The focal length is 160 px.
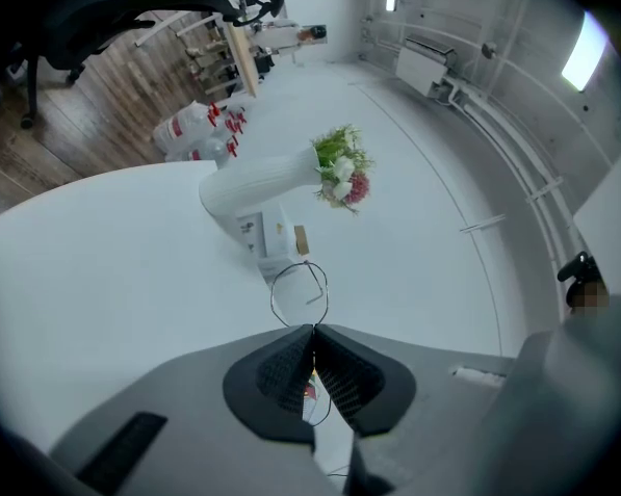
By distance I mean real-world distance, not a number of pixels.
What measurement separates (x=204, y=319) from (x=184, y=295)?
0.058m

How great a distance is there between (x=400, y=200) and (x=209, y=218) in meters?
1.253

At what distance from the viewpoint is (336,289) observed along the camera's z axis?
0.937m

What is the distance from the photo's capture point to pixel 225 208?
314 mm

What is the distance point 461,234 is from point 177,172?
5.276ft

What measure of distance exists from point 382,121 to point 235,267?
86.06 inches

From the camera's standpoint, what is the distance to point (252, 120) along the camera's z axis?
170.2 centimetres

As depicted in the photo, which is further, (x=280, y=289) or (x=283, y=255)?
(x=280, y=289)

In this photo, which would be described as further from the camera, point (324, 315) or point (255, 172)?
point (324, 315)

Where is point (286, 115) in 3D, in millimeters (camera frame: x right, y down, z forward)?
(-319, -1693, 1646)

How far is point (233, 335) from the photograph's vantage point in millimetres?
296

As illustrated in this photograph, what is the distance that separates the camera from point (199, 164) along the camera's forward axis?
272mm

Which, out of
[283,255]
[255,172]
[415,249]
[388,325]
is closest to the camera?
[255,172]

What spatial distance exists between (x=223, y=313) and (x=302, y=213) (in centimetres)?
92.8

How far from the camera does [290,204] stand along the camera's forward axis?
115.8cm

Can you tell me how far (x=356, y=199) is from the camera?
298 mm

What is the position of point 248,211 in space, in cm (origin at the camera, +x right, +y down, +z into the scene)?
(-33.5, -19.4, 80.1)

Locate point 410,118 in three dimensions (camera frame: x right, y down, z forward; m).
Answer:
(1.308, -1.720, 1.486)

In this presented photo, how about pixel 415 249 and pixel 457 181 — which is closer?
pixel 415 249

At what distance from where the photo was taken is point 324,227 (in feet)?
3.525

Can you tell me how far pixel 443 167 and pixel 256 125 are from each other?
220.4cm

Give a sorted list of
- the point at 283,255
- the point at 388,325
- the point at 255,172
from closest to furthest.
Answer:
the point at 255,172, the point at 283,255, the point at 388,325

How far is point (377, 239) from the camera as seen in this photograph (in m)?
1.010
